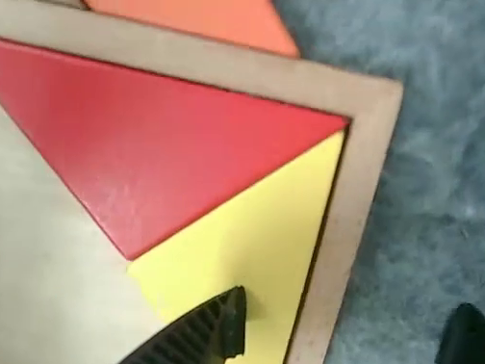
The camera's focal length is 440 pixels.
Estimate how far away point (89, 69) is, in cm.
11.4
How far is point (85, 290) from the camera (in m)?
0.144
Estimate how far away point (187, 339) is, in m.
0.102
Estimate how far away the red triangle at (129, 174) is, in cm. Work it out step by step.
Actual size ≈ 4.9 cm
Edge pixels: (114, 244), (152, 74)
Size in the image = √((152 − 114)² + (244 − 74)²) = 174 px
Distance = focal length × actual size ÷ size in the image = 440 × 4.9 ÷ 174 = 12.4 cm
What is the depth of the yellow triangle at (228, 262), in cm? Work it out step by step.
Actual size ≈ 4.3 cm
Edge pixels: (161, 244), (304, 283)
Size in the image = √((304 − 161)² + (283 − 244)²) = 148 px
Distance = focal length × actual size ÷ size in the image = 440 × 4.3 ÷ 148 = 12.8 cm
